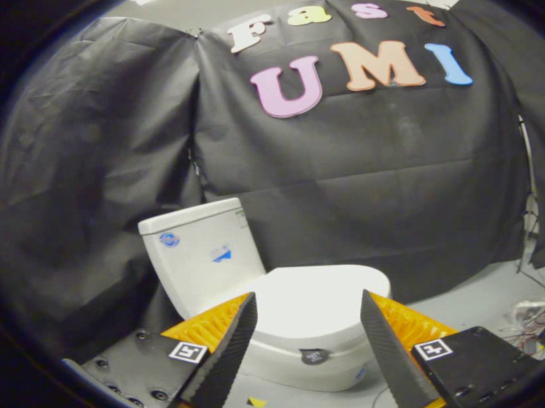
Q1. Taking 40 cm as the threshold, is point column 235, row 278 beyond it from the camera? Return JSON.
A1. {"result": true}

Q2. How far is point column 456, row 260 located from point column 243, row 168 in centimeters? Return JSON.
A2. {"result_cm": 98.7}

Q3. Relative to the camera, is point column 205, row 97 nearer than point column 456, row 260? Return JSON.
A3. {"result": false}

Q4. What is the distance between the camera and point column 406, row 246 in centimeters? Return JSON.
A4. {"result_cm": 68.1}

